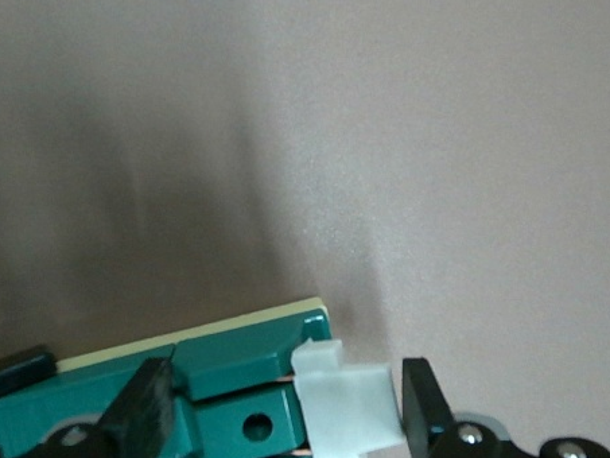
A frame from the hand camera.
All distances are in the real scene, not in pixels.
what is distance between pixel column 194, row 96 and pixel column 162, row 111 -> The vector from pixel column 194, row 96 to pixel column 162, row 111 has a length of 13 mm.
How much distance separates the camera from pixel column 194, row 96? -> Seen from the camera, pixel column 194, row 96 lies at a depth of 194 mm.
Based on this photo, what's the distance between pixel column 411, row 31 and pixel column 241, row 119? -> Between pixel column 411, row 31 and pixel column 241, row 119, the distance is 75 mm.
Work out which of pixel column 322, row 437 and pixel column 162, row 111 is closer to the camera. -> Looking at pixel column 322, row 437 and pixel column 162, row 111, what sits nearer the lens is pixel column 322, row 437.
